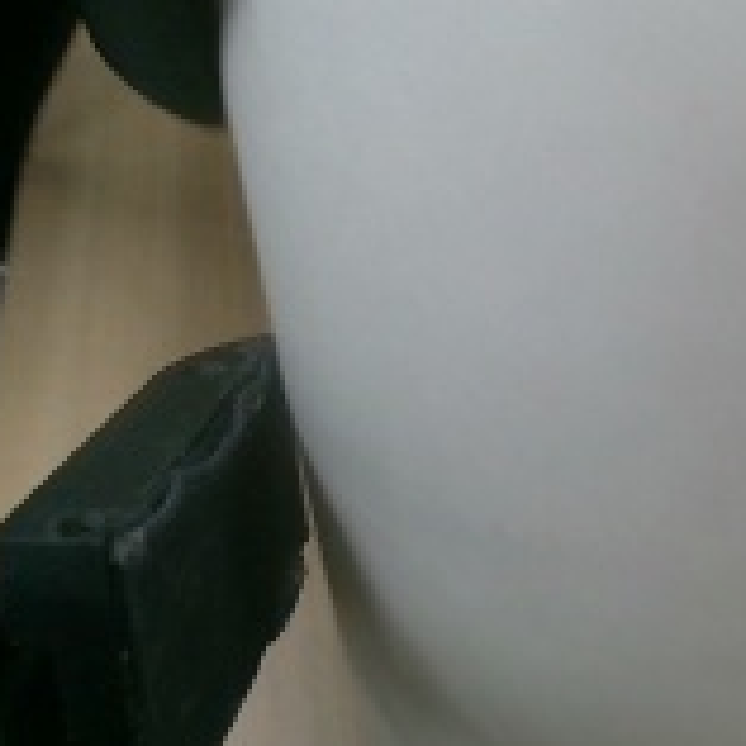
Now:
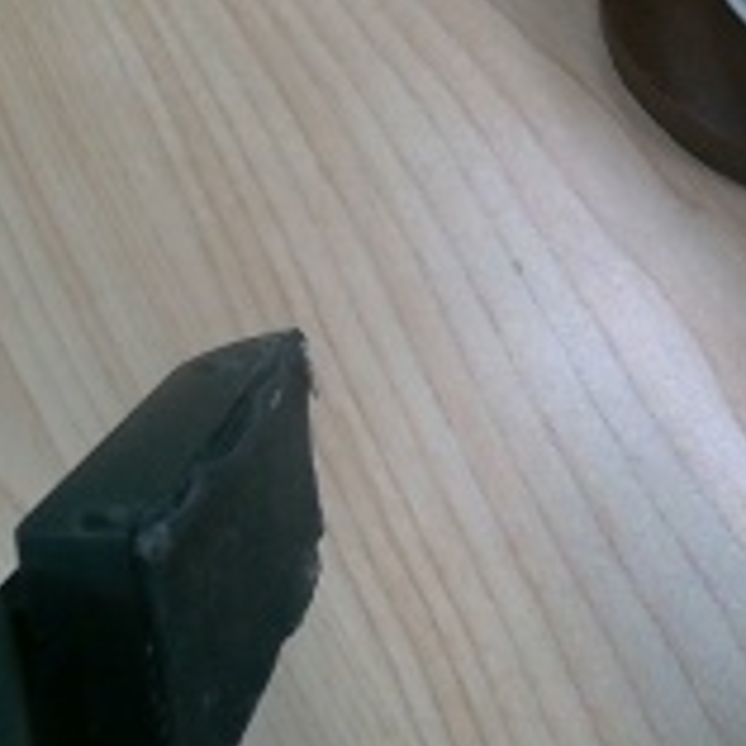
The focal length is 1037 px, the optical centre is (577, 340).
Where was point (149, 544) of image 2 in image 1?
on the gripper
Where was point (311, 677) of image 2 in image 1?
out of view
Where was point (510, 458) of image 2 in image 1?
out of view
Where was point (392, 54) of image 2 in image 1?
out of view
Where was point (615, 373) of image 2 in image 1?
out of view
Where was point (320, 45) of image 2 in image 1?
out of view
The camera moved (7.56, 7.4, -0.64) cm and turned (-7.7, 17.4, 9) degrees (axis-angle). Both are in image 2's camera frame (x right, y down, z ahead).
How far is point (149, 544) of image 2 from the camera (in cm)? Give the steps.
In image 1: it moves with the camera, so can't triangulate
Estimated depth: about 6.5 cm
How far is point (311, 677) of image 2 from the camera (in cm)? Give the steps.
In image 1: out of view, so can't triangulate
Estimated depth: about 15.1 cm
